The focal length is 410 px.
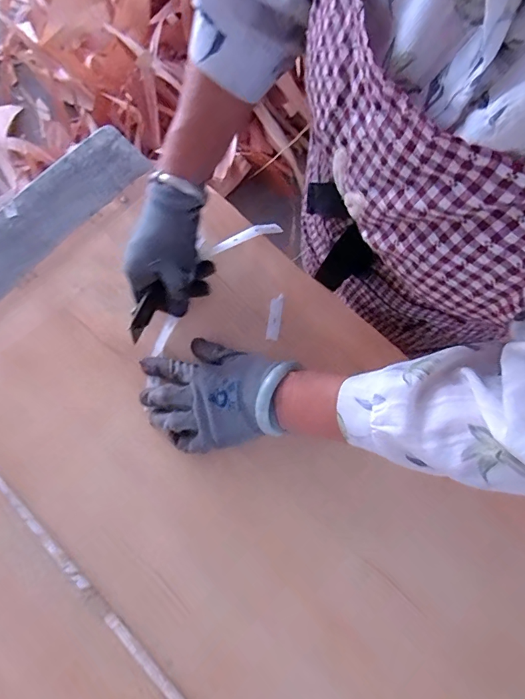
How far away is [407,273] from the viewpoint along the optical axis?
28.9 centimetres

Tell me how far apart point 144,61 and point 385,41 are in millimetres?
1126

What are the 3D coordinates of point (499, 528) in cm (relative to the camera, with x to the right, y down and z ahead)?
(26.4, 20.0, 46.0)

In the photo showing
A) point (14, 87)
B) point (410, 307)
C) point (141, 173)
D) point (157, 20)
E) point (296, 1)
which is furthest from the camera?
point (14, 87)

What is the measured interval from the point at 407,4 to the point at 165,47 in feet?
4.349

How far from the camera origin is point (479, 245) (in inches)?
8.95

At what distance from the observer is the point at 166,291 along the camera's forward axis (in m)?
0.405

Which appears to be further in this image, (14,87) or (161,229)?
(14,87)

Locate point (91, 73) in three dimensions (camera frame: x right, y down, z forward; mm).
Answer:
(-511, -829, 1234)

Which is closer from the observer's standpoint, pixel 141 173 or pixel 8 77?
pixel 141 173

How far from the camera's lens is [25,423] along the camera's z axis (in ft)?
1.433

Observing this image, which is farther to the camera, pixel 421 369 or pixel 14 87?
pixel 14 87

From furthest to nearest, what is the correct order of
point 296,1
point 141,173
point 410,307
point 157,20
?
point 157,20
point 141,173
point 410,307
point 296,1

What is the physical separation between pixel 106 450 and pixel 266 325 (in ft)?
0.715

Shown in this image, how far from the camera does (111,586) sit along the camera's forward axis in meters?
0.412

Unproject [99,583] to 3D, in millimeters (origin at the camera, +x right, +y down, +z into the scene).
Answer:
(-163, 234, 412)

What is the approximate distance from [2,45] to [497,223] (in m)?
1.793

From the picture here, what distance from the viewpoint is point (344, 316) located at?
44.9 cm

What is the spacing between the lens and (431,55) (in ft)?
0.653

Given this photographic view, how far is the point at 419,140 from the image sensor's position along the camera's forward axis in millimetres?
208

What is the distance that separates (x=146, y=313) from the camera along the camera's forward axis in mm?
407

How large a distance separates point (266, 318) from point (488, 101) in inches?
12.08

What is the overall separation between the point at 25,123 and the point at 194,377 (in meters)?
1.390
